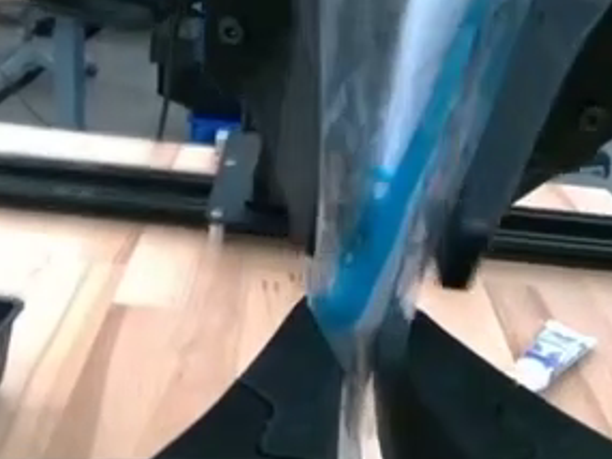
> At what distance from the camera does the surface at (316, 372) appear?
Looks like 7.9 centimeters.
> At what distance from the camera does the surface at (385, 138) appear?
Looks like 8.9 centimeters.
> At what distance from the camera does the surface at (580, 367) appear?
Looks like 47.4 centimeters.
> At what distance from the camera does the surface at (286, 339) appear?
Looks like 8.9 centimeters.
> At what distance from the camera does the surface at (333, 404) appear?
Looks like 7.3 centimeters.
